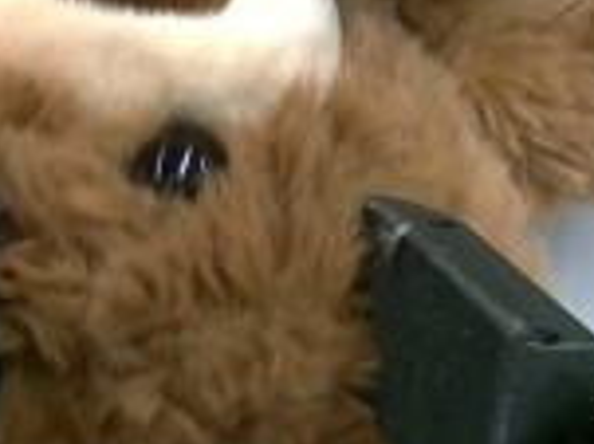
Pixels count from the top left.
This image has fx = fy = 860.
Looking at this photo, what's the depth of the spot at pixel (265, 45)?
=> Estimated at 10.0 centimeters.
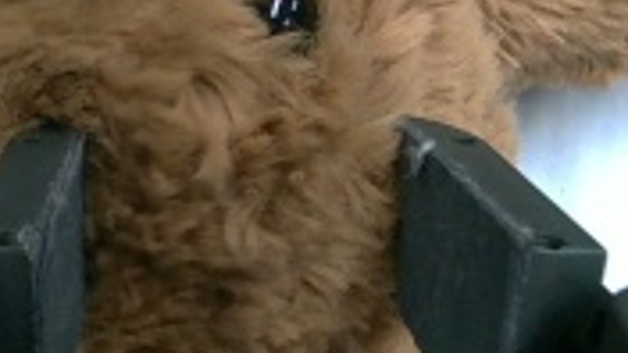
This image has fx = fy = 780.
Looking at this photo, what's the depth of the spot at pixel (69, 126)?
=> Estimated at 8.9 centimeters.
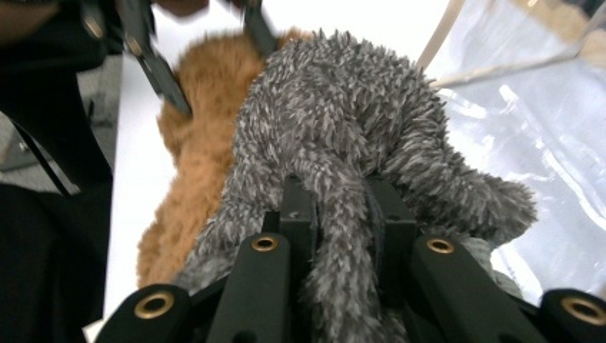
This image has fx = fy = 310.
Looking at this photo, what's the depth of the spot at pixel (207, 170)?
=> Estimated at 17.6 centimeters.
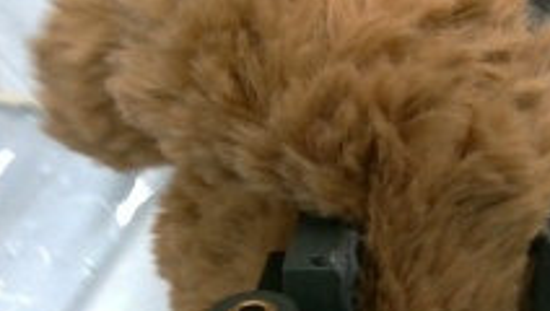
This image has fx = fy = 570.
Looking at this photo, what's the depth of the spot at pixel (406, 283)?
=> Estimated at 8.3 centimeters.
